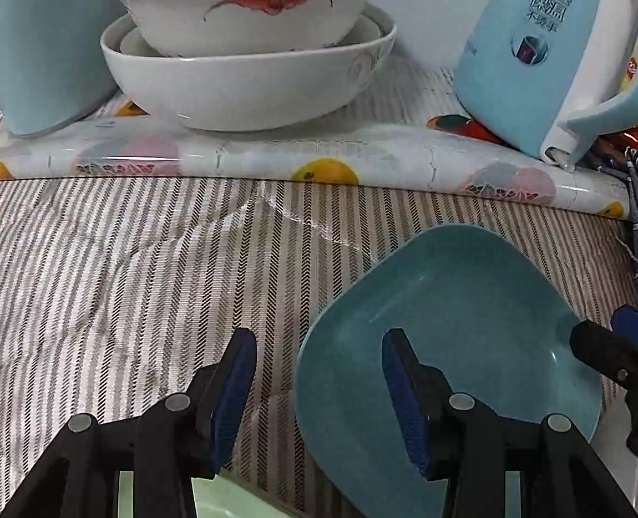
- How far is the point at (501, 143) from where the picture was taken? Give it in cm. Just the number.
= 24.0
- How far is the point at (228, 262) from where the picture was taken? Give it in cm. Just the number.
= 17.0
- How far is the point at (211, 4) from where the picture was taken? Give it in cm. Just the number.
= 11.6
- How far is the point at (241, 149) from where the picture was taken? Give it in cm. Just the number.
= 18.0
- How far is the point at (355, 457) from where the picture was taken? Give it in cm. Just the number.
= 12.1
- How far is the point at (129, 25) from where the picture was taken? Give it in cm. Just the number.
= 16.5
